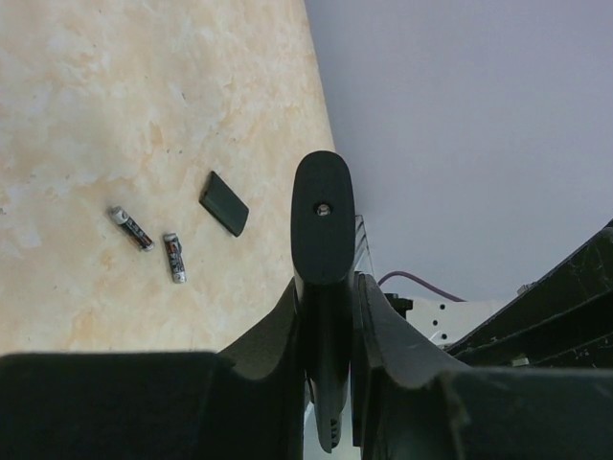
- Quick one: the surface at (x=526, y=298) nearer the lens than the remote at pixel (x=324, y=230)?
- no
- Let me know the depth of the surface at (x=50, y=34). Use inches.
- That's 11 inches.
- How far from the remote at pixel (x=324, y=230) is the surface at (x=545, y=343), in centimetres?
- About 12 centimetres.
